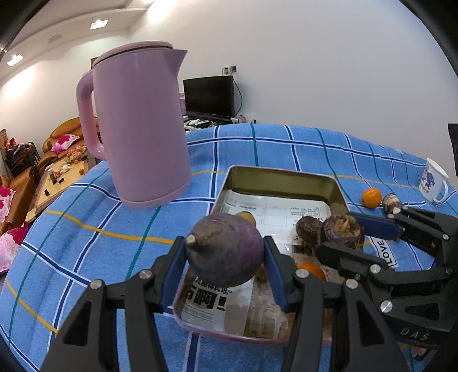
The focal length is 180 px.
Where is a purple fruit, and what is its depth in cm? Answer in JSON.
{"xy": [225, 247], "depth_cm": 9.1}
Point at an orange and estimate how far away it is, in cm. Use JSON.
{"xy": [371, 198], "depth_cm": 21.3}
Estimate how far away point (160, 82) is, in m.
0.17
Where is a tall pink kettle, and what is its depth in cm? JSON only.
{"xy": [132, 81], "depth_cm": 14.6}
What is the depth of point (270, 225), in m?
0.21
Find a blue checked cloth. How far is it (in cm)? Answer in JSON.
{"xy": [86, 237], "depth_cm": 17.9}
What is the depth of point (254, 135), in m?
0.33
